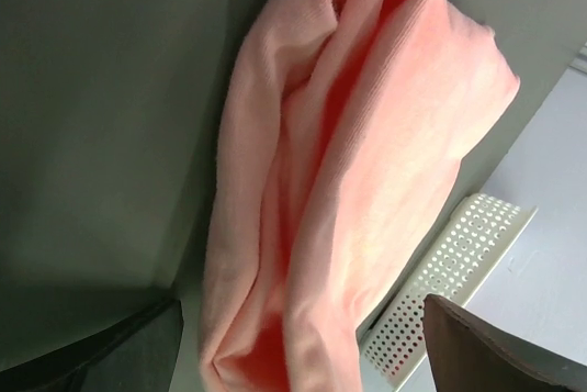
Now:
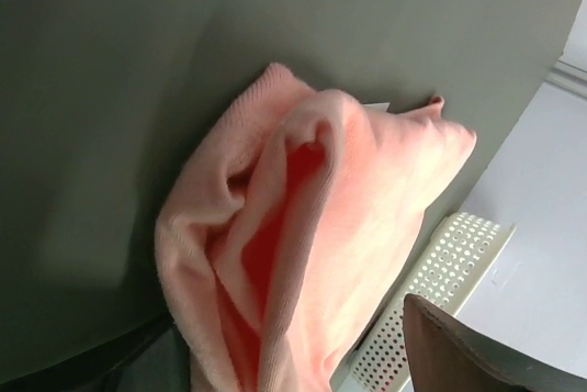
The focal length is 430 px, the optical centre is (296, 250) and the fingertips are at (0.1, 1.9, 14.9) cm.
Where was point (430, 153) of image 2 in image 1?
[488, 68]
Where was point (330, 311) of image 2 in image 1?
[375, 231]
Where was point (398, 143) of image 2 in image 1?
[467, 37]
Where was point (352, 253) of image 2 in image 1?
[404, 164]
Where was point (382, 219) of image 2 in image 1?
[437, 128]
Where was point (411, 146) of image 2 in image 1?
[477, 47]
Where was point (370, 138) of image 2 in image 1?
[446, 16]
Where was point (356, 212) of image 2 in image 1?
[417, 111]
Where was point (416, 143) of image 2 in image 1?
[481, 46]
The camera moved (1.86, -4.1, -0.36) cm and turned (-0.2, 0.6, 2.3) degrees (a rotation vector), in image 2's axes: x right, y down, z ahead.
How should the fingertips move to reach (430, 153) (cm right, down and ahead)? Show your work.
Same point in image 1: (488, 68)
Lens distortion: small
Without the rotation = (488, 68) rotated by (0.2, -0.6, -2.3) degrees = (475, 60)
Shift in y = 60 - 153 = -93 px
Pixels from centre = 60 - 250 = -190 px
Depth = (focal length · move down - pixels from centre · move ahead) / shift = (430 · (-4.1) - (-190) · (-0.36)) / (-93) = (-1763 - 68.4) / (-93) = -1831.4 / (-93) = 19.7 cm
Right of the camera = (x - centre x) · depth / focal length = (430 - 296) · 19.7 / 430 = 6.1 cm
Down from the camera = (y - centre y) · depth / focal length = (153 - 250) · 19.7 / 430 = -4.4 cm
From the fingertips = (right, down, depth) - fingertips = (6.1, -4.4, 19.7) - (0.1, 1.9, 14.9) = (6.0, -6.3, 4.8) cm
Would closing now pinch that exact spot? no
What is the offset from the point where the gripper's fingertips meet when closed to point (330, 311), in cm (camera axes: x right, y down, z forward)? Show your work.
Same point in image 1: (375, 231)
Lens distortion: small
Without the rotation = (375, 231) rotated by (0.2, -0.6, -2.3) degrees = (370, 226)
Shift in y = 226 - 311 = -85 px
Pixels from centre = 226 - 250 = -24 px
Depth = (focal length · move down - pixels from centre · move ahead) / shift = (430 · (-4.1) - (-24) · (-0.36)) / (-85) = (-1763 - 8.64) / (-85) = -1771.64 / (-85) = 20.8 cm
Right of the camera = (x - centre x) · depth / focal length = (330 - 296) · 20.8 / 430 = 1.6 cm
Down from the camera = (y - centre y) · depth / focal length = (311 - 250) · 20.8 / 430 = 3.0 cm
From the fingertips = (right, down, depth) - fingertips = (1.6, 3.0, 20.8) - (0.1, 1.9, 14.9) = (1.5, 1.1, 5.9) cm
Would closing now pinch that exact spot? no
